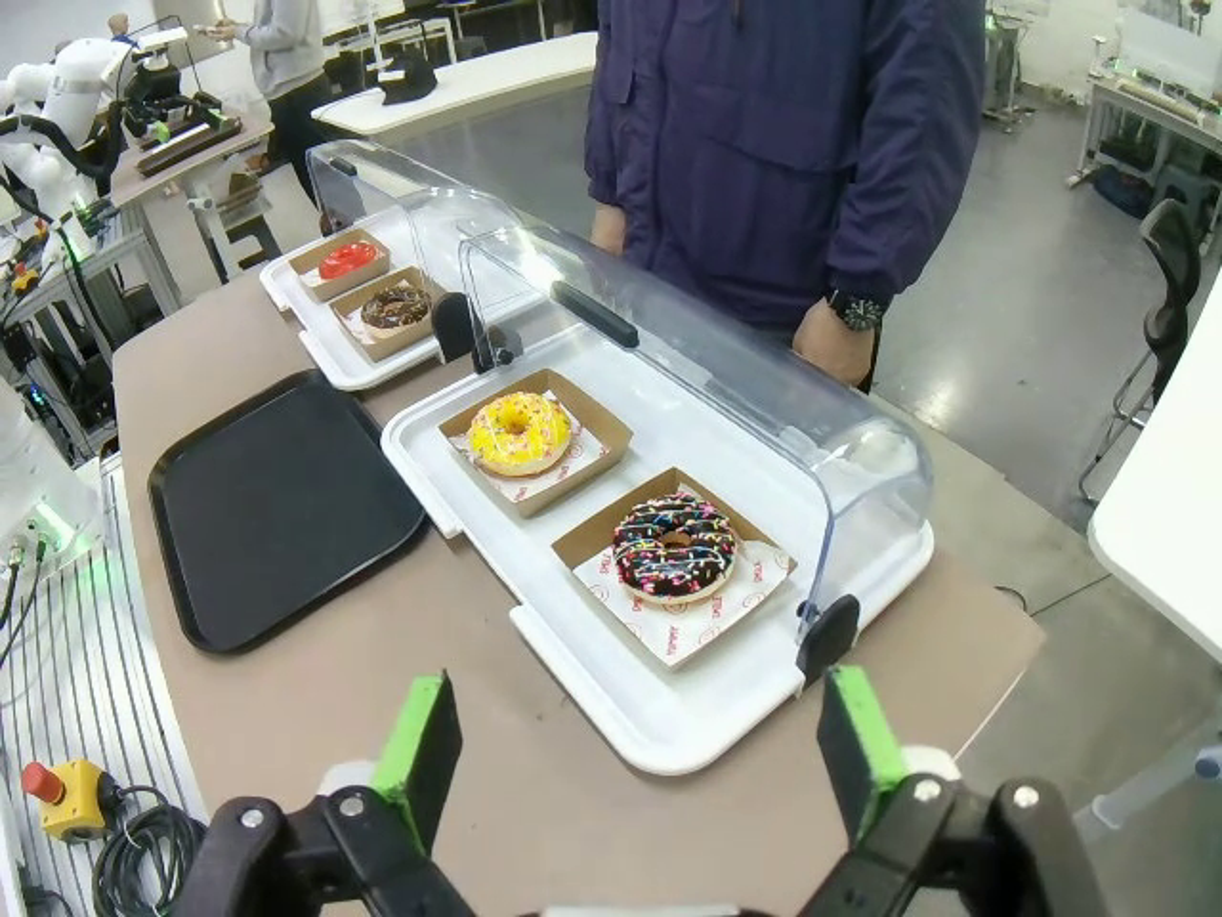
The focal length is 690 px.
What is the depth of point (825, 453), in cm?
37.0
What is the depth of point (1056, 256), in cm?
231.8
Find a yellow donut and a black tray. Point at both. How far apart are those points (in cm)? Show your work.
Yellow donut: pixel (520, 430), depth: about 63.6 cm
Black tray: pixel (281, 501), depth: about 64.3 cm
Gap across the image: about 25.8 cm
Depth gap = 64.3 - 63.6 = 0.7 cm
Distance = sqrt(gap across the image^2 + depth gap^2) = sqrt(25.8^2 + 0.7^2) = 25.8 cm
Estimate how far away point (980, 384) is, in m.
1.828
